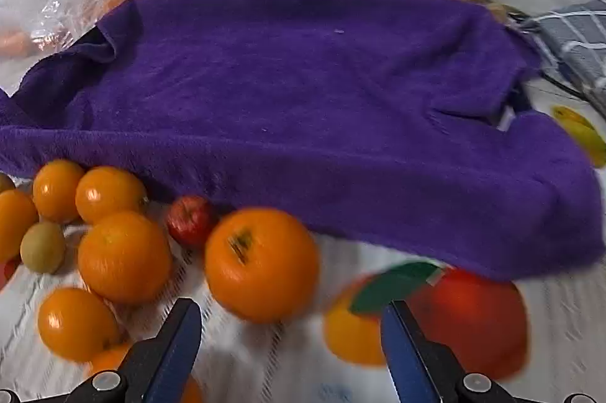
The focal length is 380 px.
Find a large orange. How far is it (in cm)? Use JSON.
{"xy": [261, 263], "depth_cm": 12.3}
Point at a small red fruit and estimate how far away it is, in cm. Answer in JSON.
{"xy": [192, 217], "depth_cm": 15.5}
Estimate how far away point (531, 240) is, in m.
0.133
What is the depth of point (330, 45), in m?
0.264
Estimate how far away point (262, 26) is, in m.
0.295
